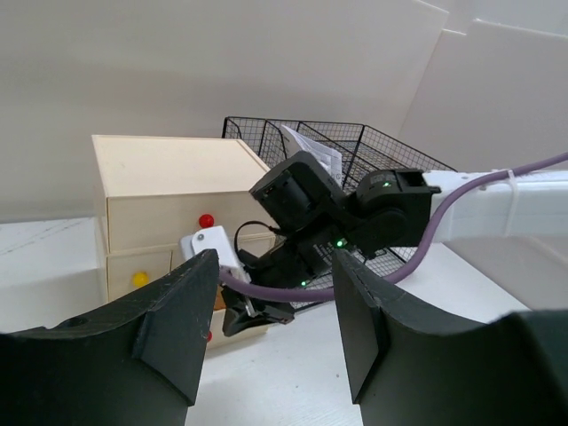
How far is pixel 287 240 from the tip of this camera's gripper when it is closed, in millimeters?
213

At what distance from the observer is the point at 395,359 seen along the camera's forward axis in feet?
0.207

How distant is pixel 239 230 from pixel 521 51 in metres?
0.773

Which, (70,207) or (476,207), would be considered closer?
(476,207)

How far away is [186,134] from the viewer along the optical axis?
0.736m

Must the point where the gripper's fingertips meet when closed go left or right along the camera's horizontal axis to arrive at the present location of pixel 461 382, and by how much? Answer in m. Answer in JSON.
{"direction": "right", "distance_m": 0.029}

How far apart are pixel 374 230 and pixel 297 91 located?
0.583 meters

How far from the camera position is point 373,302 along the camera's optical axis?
8.6 centimetres

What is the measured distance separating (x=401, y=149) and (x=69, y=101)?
86.9 cm

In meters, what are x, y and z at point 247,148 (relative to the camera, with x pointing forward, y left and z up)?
(0.559, 0.063, 0.111)

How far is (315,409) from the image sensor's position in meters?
0.472

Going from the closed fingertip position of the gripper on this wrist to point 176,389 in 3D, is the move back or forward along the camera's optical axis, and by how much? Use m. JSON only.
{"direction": "back", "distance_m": 0.056}

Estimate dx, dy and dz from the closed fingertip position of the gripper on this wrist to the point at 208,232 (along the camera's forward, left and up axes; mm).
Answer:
(179, 68, 2)

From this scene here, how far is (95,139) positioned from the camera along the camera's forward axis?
1.517ft

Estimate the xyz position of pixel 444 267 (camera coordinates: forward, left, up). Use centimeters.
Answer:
(86.6, -39.5, -12.4)

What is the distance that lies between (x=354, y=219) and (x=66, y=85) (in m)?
0.557

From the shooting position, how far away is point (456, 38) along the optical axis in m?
0.893

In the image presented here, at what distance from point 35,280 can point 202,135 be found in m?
0.410

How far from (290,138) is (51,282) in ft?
1.511

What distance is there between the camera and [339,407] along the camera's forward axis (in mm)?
482

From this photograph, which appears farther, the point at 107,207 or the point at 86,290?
the point at 86,290

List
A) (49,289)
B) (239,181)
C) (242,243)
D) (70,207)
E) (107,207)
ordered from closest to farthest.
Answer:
(107,207)
(239,181)
(242,243)
(49,289)
(70,207)

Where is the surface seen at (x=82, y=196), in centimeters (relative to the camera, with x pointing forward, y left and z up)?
(69.7, 41.3, 4.3)

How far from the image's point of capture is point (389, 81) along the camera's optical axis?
93.0 cm

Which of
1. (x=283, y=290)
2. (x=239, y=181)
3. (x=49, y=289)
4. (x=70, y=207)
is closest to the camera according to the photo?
(x=283, y=290)

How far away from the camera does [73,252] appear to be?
0.607m
